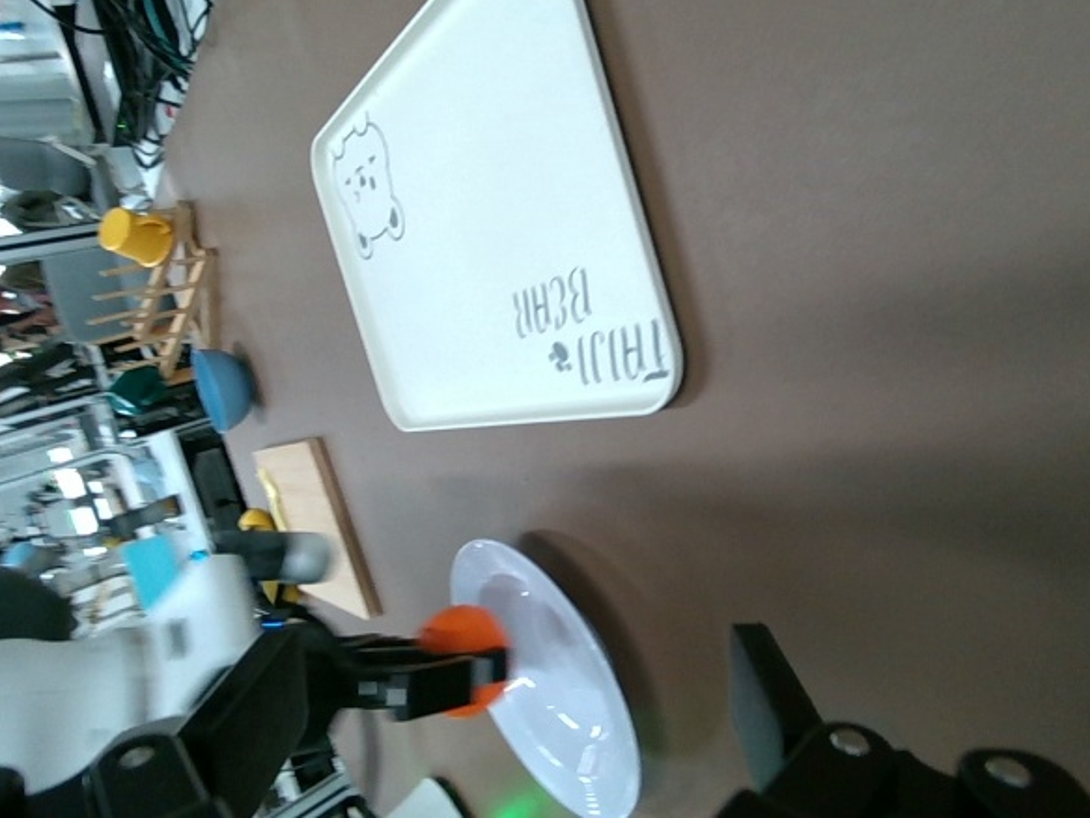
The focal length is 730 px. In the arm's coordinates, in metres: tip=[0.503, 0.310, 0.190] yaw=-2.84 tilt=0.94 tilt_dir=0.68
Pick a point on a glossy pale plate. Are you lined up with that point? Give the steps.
Glossy pale plate: at (558, 714)
Going straight down, the gripper lands at: (928, 398)
Error right in the image ~ -0.214 m
Error up in the image ~ -0.349 m
Image right, in the arm's axes = (cos(yaw), sin(yaw)) = (cos(-2.84), sin(-2.84)) = (-0.955, -0.297)
Image up, in the arm's axes = (-sin(yaw), cos(yaw)) = (0.297, -0.955)
Move = error right * image right + error up * image up = -0.214 * (-0.955, -0.297) + (-0.349) * (0.297, -0.955) = (0.101, 0.397) m
New position = tip + move = (0.503, 0.310) + (0.101, 0.397) = (0.604, 0.707) m
Distance to move = sqrt(0.101**2 + 0.397**2) = 0.410 m
Lined up (within 0.02 m)? 0.410 >= 0.02, so no
